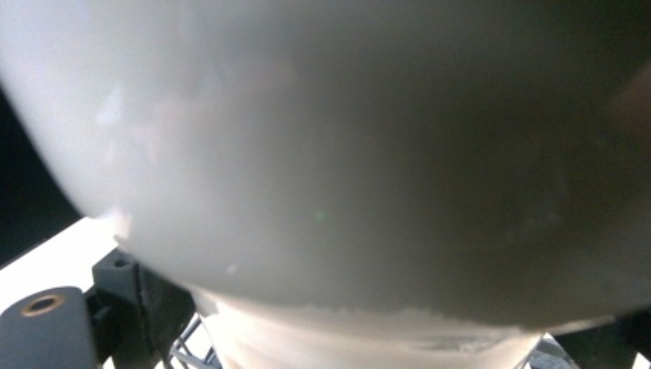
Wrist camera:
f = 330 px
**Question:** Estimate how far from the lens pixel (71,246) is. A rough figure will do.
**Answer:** About 41 cm.

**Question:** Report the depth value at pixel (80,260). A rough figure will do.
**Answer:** About 39 cm.

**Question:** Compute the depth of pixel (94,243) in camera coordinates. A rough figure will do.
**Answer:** About 41 cm.

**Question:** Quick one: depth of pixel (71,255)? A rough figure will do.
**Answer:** About 40 cm.

